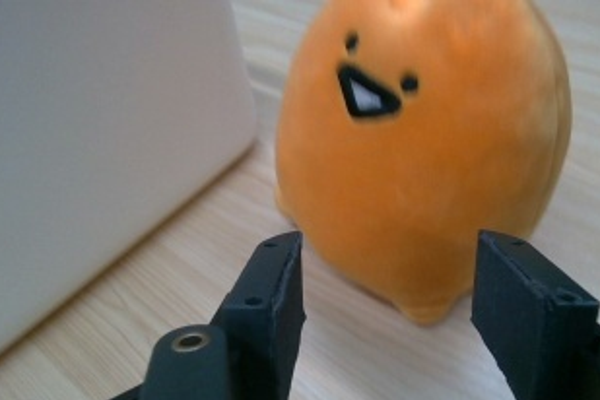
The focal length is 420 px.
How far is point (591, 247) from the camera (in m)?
0.223
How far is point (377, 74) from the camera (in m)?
0.125
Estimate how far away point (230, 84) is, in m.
0.237
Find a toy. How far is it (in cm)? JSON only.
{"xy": [424, 136], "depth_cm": 13.5}
